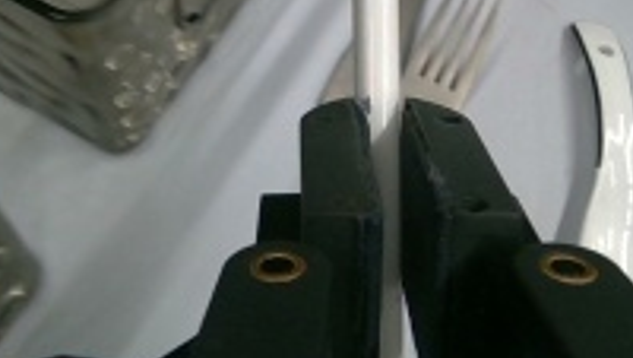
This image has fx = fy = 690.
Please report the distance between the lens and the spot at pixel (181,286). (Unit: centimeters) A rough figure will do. ~21 centimeters
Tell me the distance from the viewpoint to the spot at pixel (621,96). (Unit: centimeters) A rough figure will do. ~24 centimeters
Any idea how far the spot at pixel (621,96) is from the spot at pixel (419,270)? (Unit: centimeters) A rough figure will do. ~19 centimeters
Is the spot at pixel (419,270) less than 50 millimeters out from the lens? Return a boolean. false
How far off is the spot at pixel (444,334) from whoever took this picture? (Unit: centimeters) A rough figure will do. ~8 centimeters
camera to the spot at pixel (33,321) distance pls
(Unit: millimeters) ~204 millimeters
